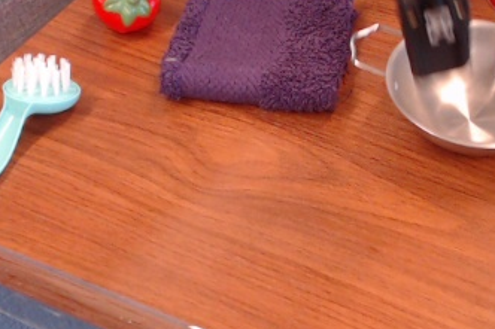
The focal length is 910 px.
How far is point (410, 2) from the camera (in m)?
0.378
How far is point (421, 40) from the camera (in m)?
0.390
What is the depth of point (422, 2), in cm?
37.8
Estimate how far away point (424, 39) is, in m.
0.399
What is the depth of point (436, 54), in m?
0.404
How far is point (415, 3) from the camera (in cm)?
37.8
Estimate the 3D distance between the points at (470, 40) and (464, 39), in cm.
0.4
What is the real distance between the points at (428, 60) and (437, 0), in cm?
4.1
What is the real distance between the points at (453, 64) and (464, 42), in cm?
1.8
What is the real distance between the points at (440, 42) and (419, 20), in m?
0.022
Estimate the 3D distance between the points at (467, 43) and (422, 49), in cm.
2.1
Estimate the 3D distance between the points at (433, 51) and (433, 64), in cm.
0.7
